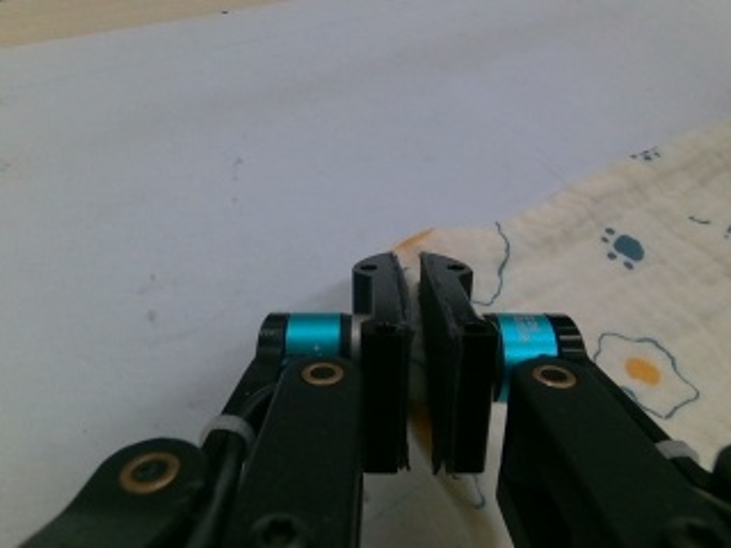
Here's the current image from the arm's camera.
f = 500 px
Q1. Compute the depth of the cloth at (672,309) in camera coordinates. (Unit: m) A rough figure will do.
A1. Approximately 0.16 meters.

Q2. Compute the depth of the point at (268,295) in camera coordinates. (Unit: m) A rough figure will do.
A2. Approximately 0.14 meters.

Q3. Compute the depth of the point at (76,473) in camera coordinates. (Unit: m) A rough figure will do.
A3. Approximately 0.11 meters.

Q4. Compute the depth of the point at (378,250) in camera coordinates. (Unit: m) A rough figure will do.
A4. Approximately 0.15 meters.

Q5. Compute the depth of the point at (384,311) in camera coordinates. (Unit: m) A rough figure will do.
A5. Approximately 0.08 meters.

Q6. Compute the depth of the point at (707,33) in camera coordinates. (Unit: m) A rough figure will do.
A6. Approximately 0.28 meters.

